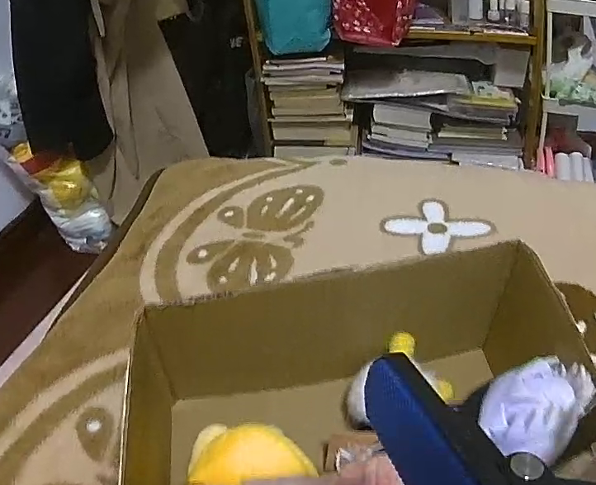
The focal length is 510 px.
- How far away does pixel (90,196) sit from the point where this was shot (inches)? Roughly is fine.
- About 45 inches
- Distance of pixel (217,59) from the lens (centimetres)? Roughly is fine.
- About 119 centimetres
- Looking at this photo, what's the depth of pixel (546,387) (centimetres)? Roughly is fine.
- About 20 centimetres
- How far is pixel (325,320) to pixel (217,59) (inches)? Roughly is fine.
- About 41 inches
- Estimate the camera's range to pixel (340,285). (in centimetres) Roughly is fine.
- About 30 centimetres
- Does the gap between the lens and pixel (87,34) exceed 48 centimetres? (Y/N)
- Y
